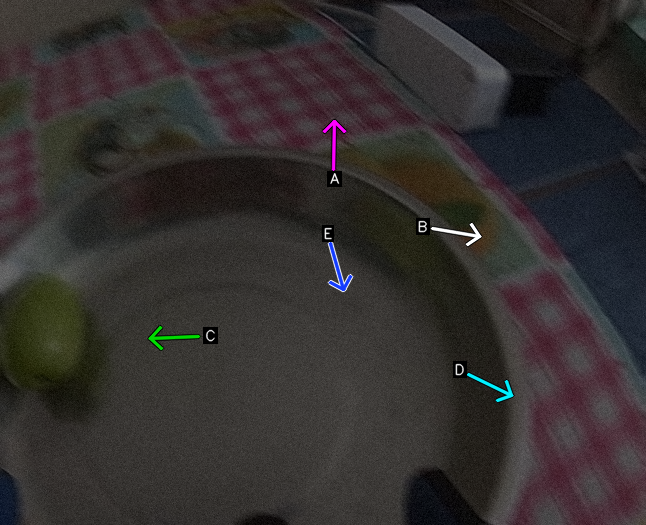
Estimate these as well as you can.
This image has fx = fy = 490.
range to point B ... 24.4 centimetres
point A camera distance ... 29.9 centimetres
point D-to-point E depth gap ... 6.3 centimetres
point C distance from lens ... 19.8 centimetres
